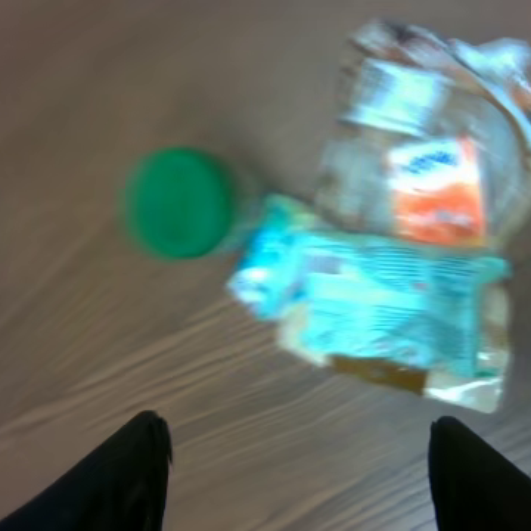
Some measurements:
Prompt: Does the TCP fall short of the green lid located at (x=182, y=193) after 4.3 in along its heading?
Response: Yes

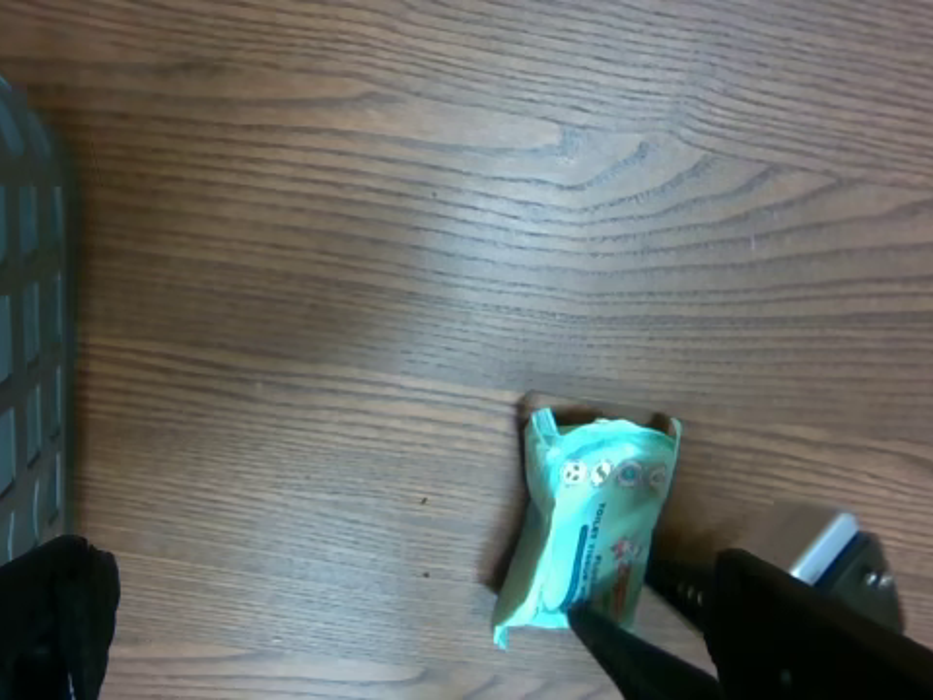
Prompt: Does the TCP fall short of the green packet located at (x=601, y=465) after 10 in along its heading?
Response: No

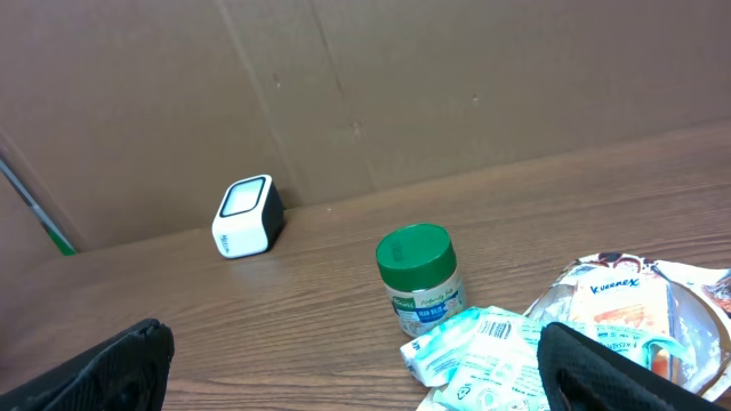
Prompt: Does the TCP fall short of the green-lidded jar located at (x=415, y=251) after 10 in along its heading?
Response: No

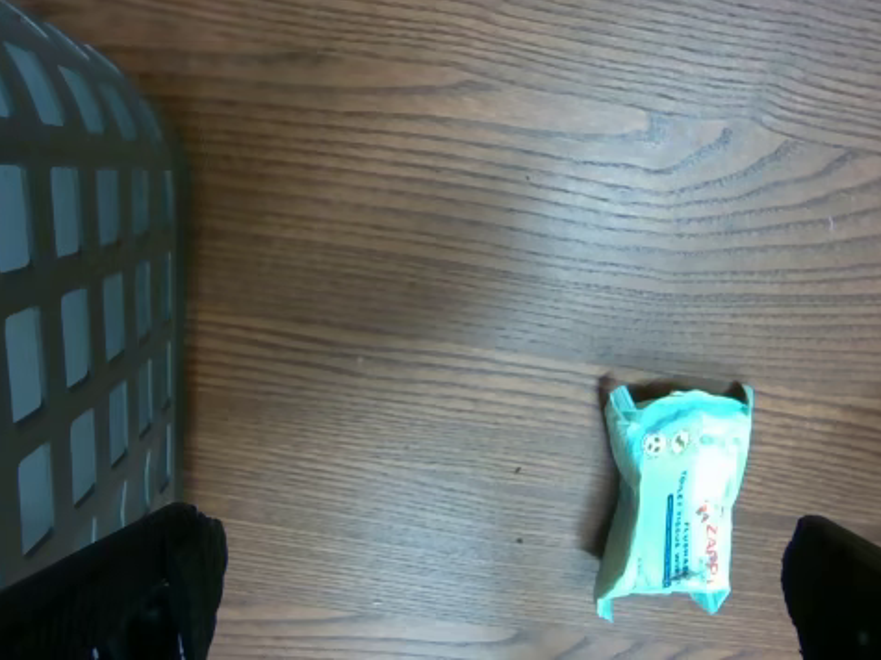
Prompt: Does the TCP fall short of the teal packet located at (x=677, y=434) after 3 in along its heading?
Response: Yes

